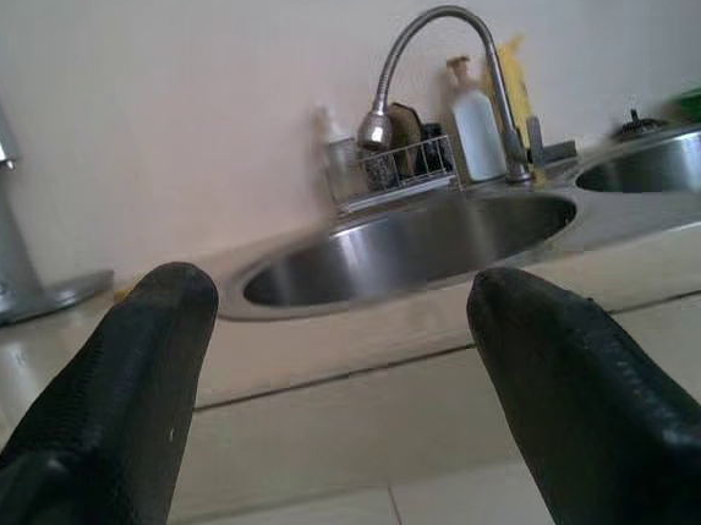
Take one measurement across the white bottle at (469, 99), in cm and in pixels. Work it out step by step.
Actual size: about 18.7 cm
Opposite edges: (458, 56), (490, 177)
Size in the image = sqrt((490 - 458)^2 + (177 - 56)^2) = 125 px
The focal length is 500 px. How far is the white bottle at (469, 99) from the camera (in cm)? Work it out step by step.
Depth = focal length * actual size / size in the image = 500 * 18.7 / 125 = 74.8 cm
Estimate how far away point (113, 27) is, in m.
0.83
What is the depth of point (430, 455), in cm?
29.1
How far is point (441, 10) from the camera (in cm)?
63.8
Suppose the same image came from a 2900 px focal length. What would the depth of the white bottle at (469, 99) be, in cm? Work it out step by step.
Depth = focal length * actual size / size in the image = 2900 * 18.7 / 125 = 433.8 cm
